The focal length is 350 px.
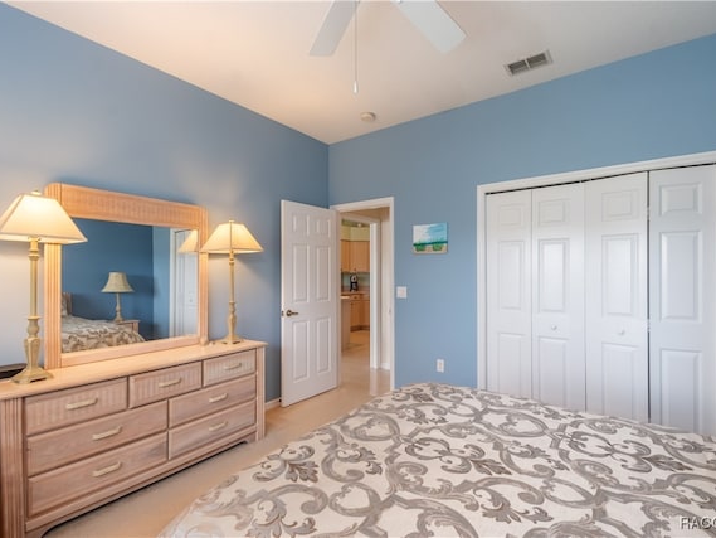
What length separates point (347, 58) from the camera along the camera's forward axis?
248cm

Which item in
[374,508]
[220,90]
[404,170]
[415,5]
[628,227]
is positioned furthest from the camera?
[404,170]

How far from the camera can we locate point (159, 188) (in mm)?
2666

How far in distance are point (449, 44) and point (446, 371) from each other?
2.59 metres

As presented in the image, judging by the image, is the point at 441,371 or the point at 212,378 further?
the point at 441,371

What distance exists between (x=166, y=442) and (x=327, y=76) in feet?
9.00

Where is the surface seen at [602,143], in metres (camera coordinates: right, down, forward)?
(1.80, -0.93, 2.55)

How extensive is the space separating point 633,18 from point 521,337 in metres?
2.25

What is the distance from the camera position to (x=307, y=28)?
86.2 inches

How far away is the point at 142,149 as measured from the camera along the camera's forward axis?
2.57 meters

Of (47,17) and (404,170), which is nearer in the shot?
(47,17)

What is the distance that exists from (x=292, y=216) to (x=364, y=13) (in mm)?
1899

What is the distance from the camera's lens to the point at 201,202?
9.64 ft

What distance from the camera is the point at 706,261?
2202 mm

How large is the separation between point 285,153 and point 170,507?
299 cm

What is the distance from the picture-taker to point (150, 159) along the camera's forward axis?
8.58ft

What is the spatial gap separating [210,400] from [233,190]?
1734 mm

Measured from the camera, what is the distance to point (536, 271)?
2.84m

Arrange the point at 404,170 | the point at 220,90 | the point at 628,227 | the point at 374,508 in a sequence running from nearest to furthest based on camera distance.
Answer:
the point at 374,508
the point at 628,227
the point at 220,90
the point at 404,170

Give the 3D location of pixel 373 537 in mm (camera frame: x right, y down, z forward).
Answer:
(38, 647, 855)

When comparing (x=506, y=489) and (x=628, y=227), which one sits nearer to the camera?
(x=506, y=489)

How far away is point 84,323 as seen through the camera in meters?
2.28

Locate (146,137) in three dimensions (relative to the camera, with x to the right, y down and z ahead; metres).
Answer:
(-1.51, -0.94, 2.60)
